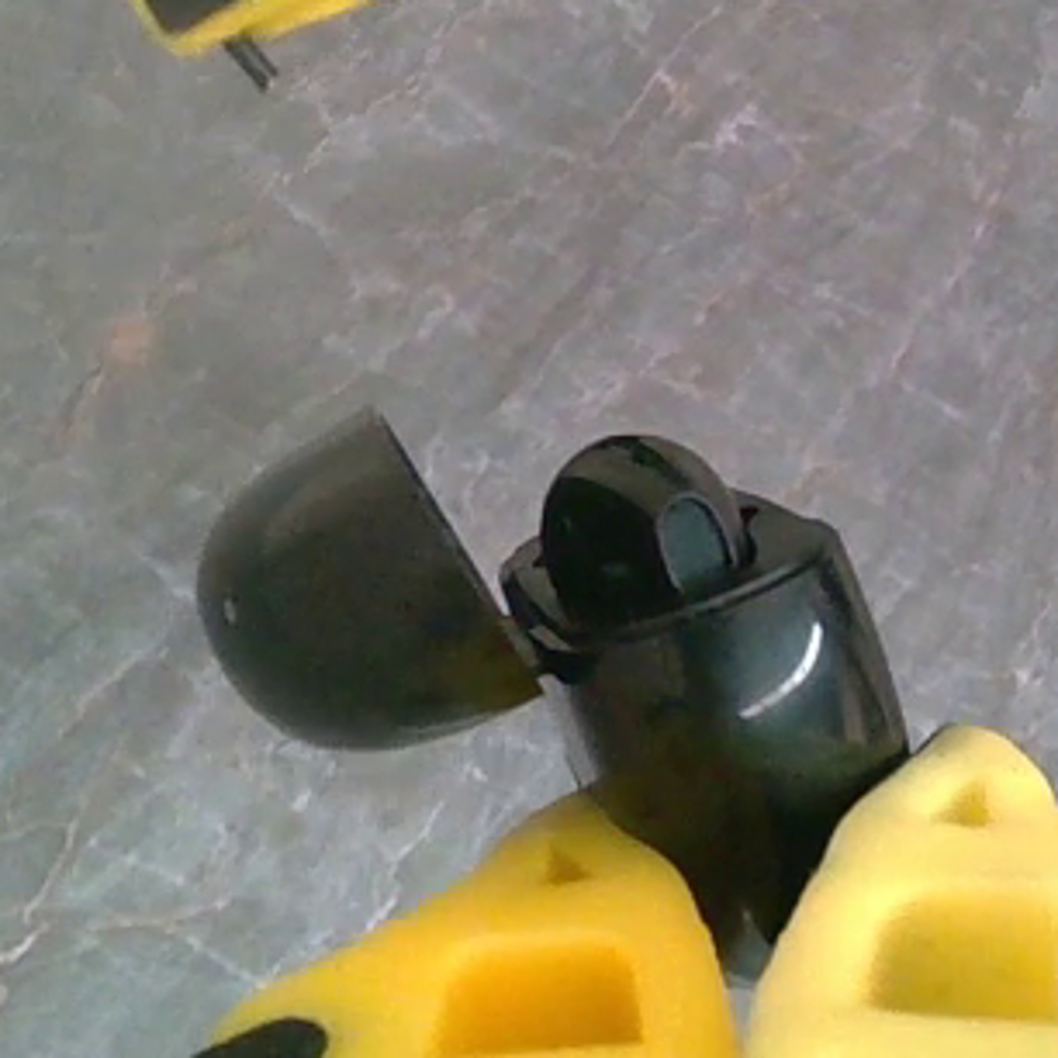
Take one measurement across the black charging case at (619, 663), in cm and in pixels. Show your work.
True size ≈ 4.2 cm
Opposite edges: (268, 473), (861, 794)
Apparent size = √((861 - 268)² + (794 - 473)²) = 674 px
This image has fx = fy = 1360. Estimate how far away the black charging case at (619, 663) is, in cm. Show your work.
Distance = focal length × true size / apparent size = 1360 × 4.2 / 674 = 8.5 cm
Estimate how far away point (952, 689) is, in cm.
37.5
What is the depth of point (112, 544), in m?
0.325
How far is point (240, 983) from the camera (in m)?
0.284
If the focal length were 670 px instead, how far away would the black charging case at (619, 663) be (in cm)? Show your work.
Distance = focal length × true size / apparent size = 670 × 4.2 / 674 = 4.2 cm
